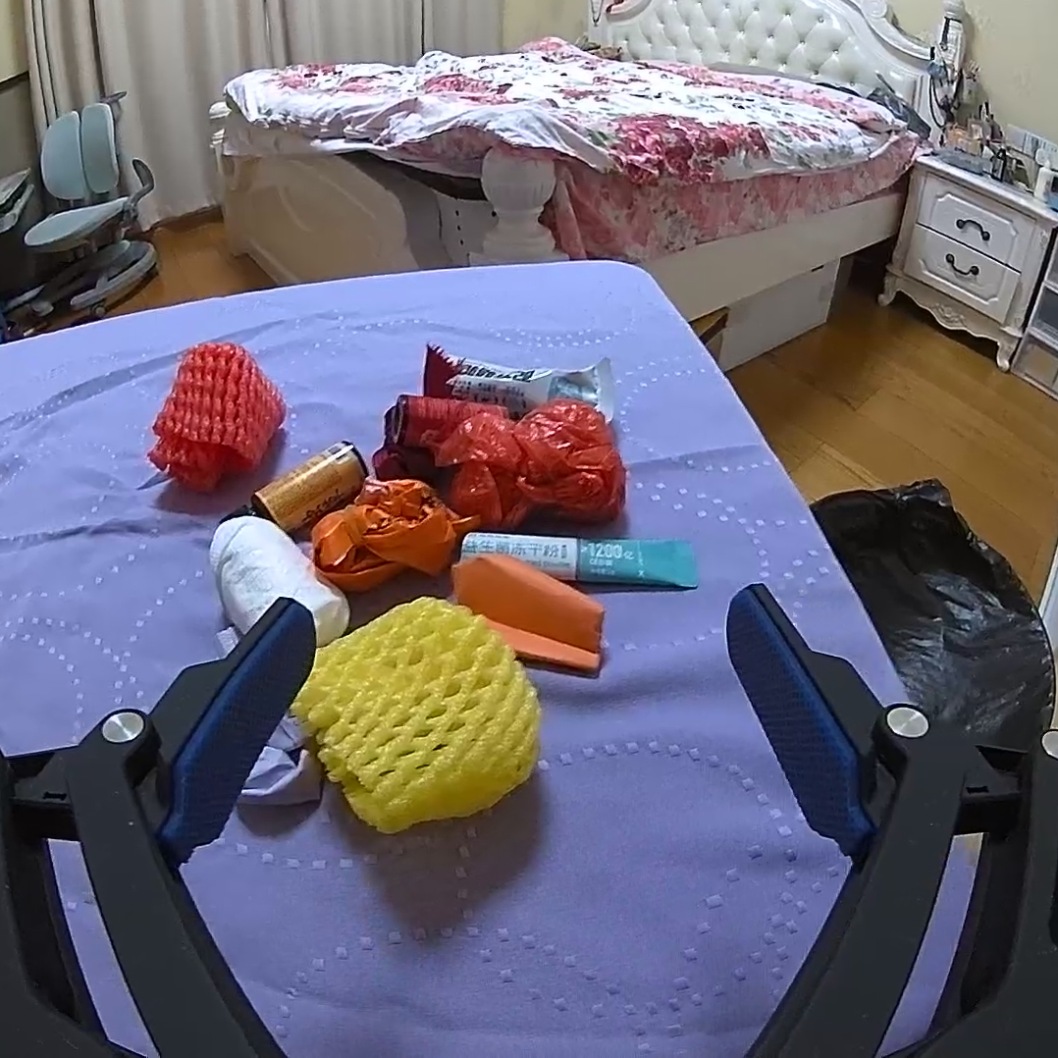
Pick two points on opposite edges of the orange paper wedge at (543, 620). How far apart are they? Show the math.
True size ≈ 6.1 cm
Edge pixels: (451, 573), (602, 651)
Apparent size = √((602 − 451)² + (651 − 573)²) = 170 px
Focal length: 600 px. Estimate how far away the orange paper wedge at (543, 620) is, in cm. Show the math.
Distance from the camera = focal length × true size ÷ apparent size = 600 × 6.1 ÷ 170 = 21.5 cm
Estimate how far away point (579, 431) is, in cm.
23.9
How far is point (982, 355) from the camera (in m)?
1.535
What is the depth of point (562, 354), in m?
0.361
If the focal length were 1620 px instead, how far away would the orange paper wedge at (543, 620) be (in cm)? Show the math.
Distance from the camera = focal length × true size ÷ apparent size = 1620 × 6.1 ÷ 170 = 58.1 cm
